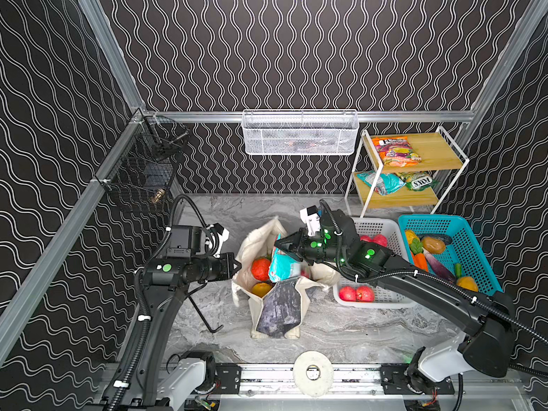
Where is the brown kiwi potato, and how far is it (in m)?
(437, 247), 1.003 m
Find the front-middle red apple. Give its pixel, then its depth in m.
(364, 293), 0.864 m
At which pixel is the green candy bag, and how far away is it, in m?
(418, 181), 1.022 m
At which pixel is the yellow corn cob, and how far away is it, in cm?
(411, 235), 102.4 cm
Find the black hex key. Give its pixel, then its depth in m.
(212, 331), 0.850 m
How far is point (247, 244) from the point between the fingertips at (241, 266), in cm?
6.9
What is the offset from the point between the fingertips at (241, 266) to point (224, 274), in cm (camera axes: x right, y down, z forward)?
-2.1, 0.3, -10.4
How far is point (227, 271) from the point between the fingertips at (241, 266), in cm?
10.9
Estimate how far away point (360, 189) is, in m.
1.027
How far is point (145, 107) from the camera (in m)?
0.939
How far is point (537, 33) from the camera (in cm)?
72.5
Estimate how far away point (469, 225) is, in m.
0.986
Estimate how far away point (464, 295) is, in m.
0.448
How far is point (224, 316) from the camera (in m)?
0.878
